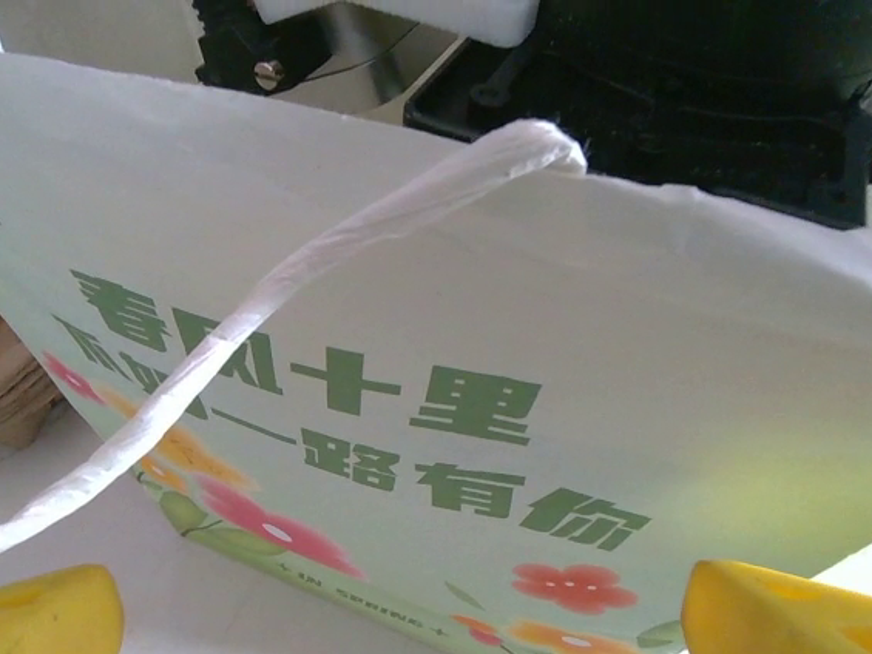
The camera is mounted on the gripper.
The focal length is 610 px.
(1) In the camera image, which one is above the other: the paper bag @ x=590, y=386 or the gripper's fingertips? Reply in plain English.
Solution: In the camera image, the paper bag @ x=590, y=386 is above the gripper's fingertips.
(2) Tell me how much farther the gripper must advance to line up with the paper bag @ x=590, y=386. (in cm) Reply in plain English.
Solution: The remaining forward travel before the fingers are even with the paper bag @ x=590, y=386 is 0.6 centimeters.
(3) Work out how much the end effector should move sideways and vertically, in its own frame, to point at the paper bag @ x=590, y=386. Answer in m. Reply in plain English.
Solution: To line the gripper up with the paper bag @ x=590, y=386 in its own frame, it should move 0.026 meters right and 0.033 meters up.
